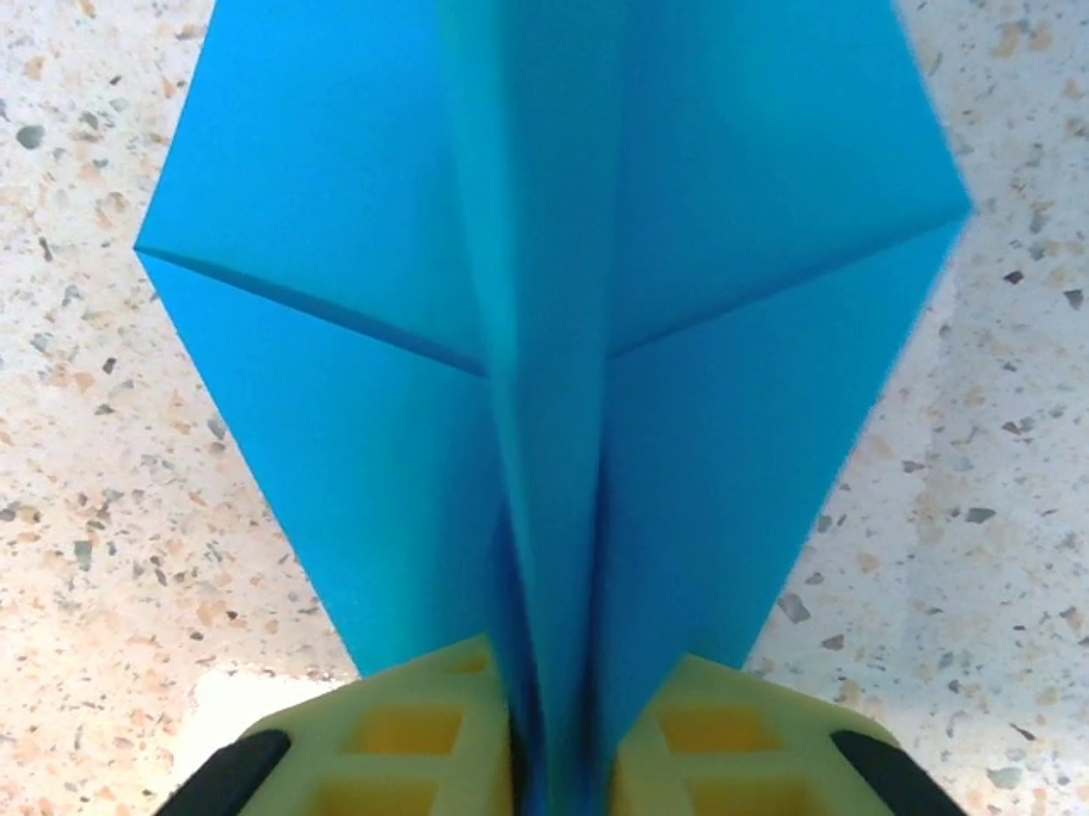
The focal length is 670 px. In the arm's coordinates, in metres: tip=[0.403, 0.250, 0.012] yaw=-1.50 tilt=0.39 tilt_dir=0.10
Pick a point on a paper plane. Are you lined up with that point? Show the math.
Paper plane: pixel (730, 271)
Where the gripper would land: (556, 662)
Offset right in the image ≈ 0.022 m
Offset up in the image ≈ 0.053 m
Image right, in the arm's axes = (cos(yaw), sin(yaw)) = (cos(-1.50), sin(-1.50)) = (0.071, -0.997)
Image up, in the arm's axes = (-sin(yaw), cos(yaw)) = (0.997, 0.071)
Move = offset right × image right + offset up × image up = 0.022 × (0.071, -0.997) + 0.053 × (0.997, 0.071) = (0.054, -0.018) m
Goal = tip + move = (0.403, 0.250) + (0.054, -0.018) = (0.457, 0.232) m
Distance to move = √(0.054² + (-0.018)²) = 0.057 m
Lined up (within 0.02 m)? 0.057 ≥ 0.02, so no
